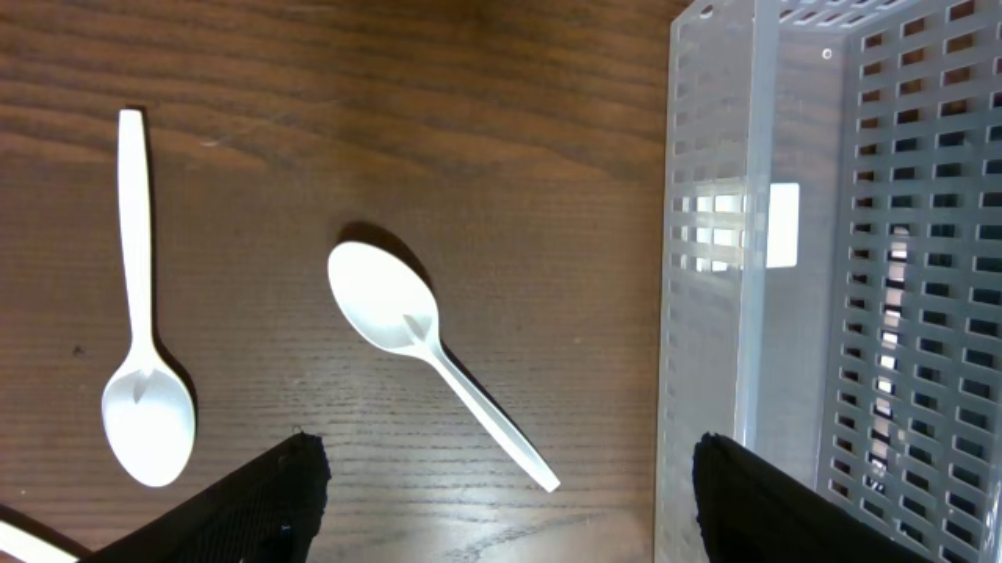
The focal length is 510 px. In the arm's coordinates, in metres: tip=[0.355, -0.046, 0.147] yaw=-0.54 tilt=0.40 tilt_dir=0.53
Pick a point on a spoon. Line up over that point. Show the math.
Spoon: pixel (384, 297)
Spot straight below the gripper: (438, 319)
Offset right in the picture ≈ -0.025 m
Offset up in the picture ≈ 0.011 m
Picture right, in the arm's axes = (cos(yaw), sin(yaw)) = (cos(-0.54), sin(-0.54)) = (0.858, -0.514)
Picture up, in the arm's axes = (-sin(yaw), cos(yaw)) = (0.514, 0.858)
Move = offset right × picture right + offset up × picture up = -0.025 × (0.858, -0.514) + 0.011 × (0.514, 0.858) = (-0.016, 0.022) m
Goal = tip + move = (0.355, -0.046) + (-0.016, 0.022) = (0.339, -0.024) m
Length of the move = √((-0.016)² + 0.022²) = 0.027 m
Already lined up (within 0.02 m)? 0.027 ≥ 0.02, so no
